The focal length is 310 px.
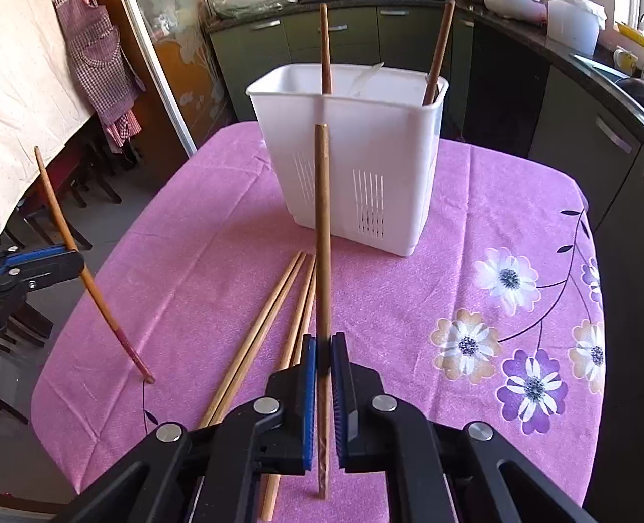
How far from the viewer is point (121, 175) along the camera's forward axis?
1.93 metres

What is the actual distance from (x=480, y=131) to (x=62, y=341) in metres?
1.59

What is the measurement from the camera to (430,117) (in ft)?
0.54

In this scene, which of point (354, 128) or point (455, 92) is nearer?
point (354, 128)

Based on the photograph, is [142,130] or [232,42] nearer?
[142,130]

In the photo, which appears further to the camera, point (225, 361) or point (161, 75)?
point (161, 75)

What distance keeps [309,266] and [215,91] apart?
62.98 inches

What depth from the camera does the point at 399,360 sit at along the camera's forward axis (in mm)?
233

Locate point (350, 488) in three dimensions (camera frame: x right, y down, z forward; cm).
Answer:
(2.1, 16.3, 17.9)

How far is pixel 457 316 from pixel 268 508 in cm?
21.9

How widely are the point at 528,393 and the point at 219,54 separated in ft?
6.07

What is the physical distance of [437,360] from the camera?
8.95 inches

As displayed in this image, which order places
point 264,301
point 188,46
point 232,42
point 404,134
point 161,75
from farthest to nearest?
point 232,42 → point 188,46 → point 161,75 → point 264,301 → point 404,134

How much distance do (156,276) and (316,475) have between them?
27.0cm

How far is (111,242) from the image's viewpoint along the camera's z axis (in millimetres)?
1485

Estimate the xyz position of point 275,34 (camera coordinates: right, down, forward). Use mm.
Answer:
(-236, -1178, 1280)

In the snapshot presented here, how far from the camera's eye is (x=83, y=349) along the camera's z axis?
27.6 cm

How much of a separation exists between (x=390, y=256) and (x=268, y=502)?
241 mm

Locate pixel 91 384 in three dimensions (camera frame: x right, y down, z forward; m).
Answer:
(-0.251, 0.132, 0.248)

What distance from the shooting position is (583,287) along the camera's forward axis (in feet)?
0.77

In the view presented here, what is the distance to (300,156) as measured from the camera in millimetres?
241

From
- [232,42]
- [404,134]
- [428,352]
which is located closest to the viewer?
[404,134]

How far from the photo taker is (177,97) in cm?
110.7
